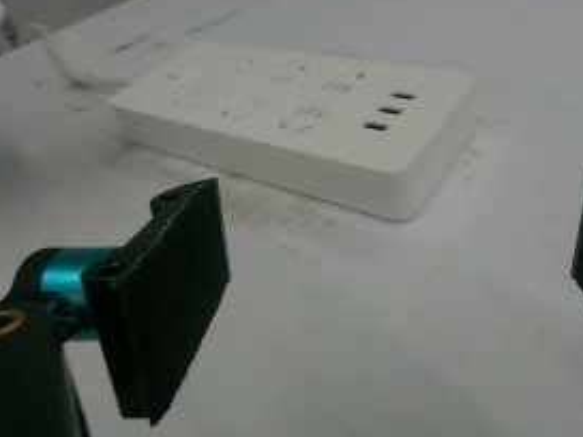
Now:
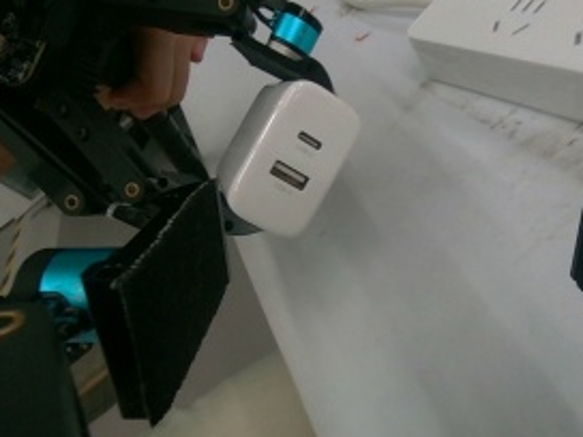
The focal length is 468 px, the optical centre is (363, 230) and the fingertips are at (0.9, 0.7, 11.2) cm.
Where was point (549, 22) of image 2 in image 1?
[210, 102]
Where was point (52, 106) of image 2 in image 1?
out of view
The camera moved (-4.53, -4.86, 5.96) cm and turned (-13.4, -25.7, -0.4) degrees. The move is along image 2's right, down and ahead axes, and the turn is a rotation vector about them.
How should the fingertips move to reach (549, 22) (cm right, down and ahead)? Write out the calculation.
Same point in image 1: (210, 102)
Lens distortion: small
Corrected for the turn = (210, 102) rotated by (13.4, 25.7, 0.4) degrees = (424, -19)
Shift in x = 424 − 549 = -125 px
Pixels from centre = 424 − 363 = 61 px
Depth = (focal length × move right − pixels from centre × move ahead) ÷ shift = (468 × (-4.53) − 61 × 5.96) ÷ (-125) = (-2120.04 − 363.56) ÷ (-125) = -2483.6 ÷ (-125) = 19.9 cm
Right of the camera = (x − centre x) × depth ÷ focal length = (549 − 363) × 19.9 ÷ 468 = 7.9 cm
Down from the camera = (y − centre y) × depth ÷ focal length = (22 − 230) × 19.9 ÷ 468 = -8.8 cm
Offset = (right, down, depth) − fingertips = (7.9, -8.8, 19.9) − (0.9, 0.7, 11.2) = (7.0, -9.5, 8.7) cm
If I closed now, would that point be between the fingertips? no
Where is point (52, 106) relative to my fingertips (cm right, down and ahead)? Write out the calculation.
Same point in image 1: out of view, so can't triangulate
Estimated depth ≈ 16.1 cm
Right of the camera = (x − centre x) × depth ÷ focal length = (52 − 363) × 16.1 ÷ 468 = -10.7 cm
Down from the camera = (y − centre y) × depth ÷ focal length = (106 − 230) × 16.1 ÷ 468 = -4.3 cm
Offset = (right, down, depth) − fingertips = (-10.7, -4.3, 16.1) − (0.9, 0.7, 11.2) = (-11.6, -5.0, 4.9) cm
If I closed now, would that point be between the fingertips? no
